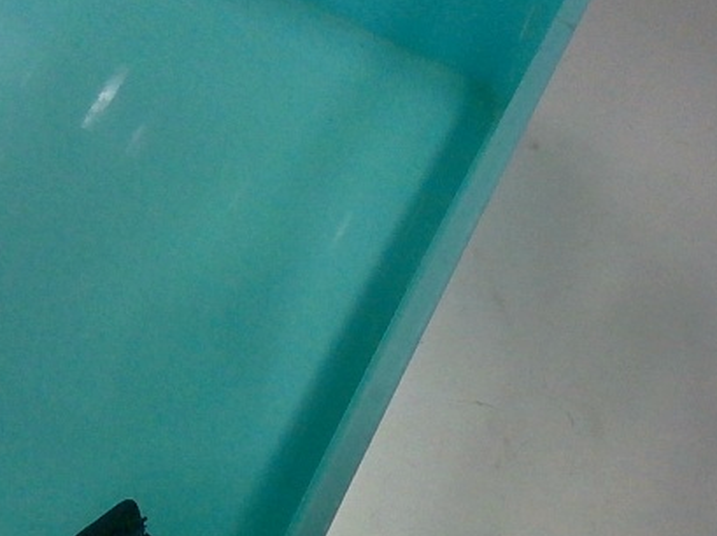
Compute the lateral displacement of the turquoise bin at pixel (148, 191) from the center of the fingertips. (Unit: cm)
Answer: left 7.9cm
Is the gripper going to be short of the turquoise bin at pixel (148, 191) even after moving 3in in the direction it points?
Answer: yes
